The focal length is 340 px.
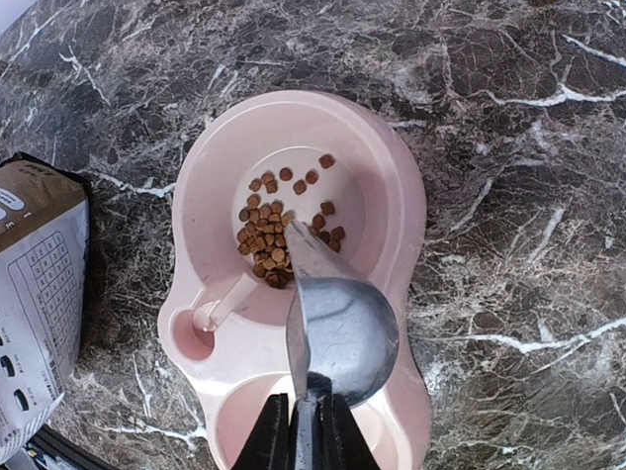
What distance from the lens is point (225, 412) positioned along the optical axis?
200 mm

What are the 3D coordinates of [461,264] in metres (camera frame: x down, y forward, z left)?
(0.019, 0.199, -0.093)

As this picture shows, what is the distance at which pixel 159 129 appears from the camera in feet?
0.852

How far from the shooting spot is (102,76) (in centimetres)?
28.3

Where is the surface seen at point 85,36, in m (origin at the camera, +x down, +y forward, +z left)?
(-0.240, 0.295, 0.272)

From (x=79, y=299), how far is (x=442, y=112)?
33.1 cm

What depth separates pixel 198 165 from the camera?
195 millimetres

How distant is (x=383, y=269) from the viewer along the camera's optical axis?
164 mm

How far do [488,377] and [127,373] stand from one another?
31.9cm

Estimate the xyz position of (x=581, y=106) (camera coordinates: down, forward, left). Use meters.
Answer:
(-0.087, 0.169, -0.184)

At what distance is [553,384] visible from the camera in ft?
0.591

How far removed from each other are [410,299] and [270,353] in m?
0.094

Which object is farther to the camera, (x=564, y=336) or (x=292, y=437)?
(x=564, y=336)

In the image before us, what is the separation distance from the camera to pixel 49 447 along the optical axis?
0.358 metres

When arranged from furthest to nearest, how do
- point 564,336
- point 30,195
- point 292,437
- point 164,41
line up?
point 164,41
point 30,195
point 564,336
point 292,437

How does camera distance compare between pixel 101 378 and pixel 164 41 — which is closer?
pixel 164 41

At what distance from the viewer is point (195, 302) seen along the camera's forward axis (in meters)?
0.195

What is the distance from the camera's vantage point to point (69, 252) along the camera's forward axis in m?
0.233

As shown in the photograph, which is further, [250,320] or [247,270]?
[247,270]

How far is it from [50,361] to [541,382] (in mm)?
348

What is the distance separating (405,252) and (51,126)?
1.361 feet

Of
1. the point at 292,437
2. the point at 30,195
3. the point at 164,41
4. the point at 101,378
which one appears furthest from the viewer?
the point at 101,378

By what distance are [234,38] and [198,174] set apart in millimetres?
129
